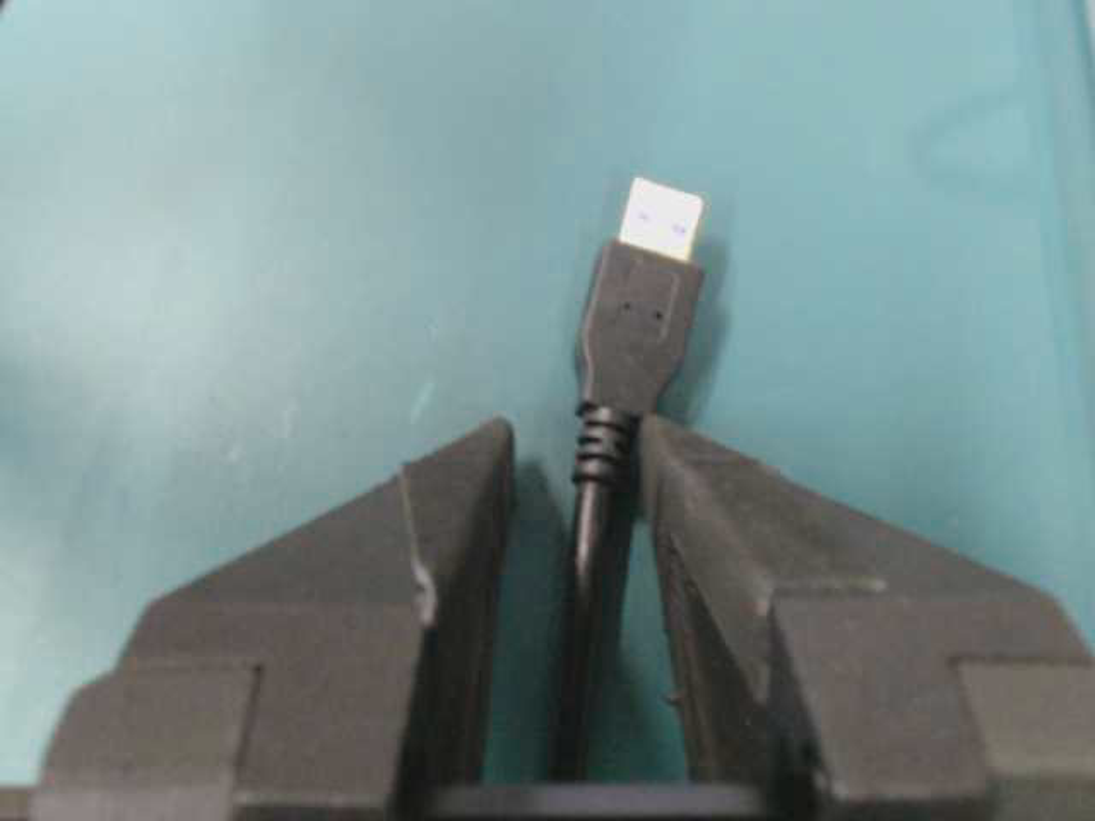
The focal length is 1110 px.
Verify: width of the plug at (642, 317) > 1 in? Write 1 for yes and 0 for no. 0
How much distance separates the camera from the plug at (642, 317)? Maybe 134 mm.
